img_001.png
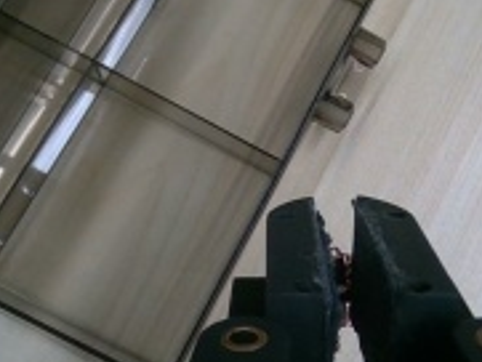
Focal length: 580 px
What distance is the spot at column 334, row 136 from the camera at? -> 198 mm.
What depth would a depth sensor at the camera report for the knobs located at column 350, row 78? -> 201 mm.
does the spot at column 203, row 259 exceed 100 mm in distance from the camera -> Yes.
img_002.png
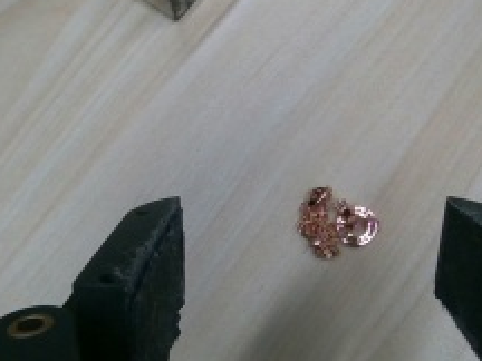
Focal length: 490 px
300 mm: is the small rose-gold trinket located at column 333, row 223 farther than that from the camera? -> No.
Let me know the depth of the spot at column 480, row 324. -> 84 mm.
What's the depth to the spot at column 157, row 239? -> 86 mm.
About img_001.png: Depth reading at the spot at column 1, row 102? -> 197 mm.
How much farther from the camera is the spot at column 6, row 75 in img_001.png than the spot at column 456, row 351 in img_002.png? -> 64 mm.
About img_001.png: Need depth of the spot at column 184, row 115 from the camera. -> 198 mm.
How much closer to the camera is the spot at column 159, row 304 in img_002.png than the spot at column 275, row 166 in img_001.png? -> 110 mm.
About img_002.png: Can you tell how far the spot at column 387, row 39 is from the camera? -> 170 mm.
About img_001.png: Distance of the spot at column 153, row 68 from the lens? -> 202 mm.
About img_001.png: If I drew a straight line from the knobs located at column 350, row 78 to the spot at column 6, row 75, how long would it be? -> 115 mm.
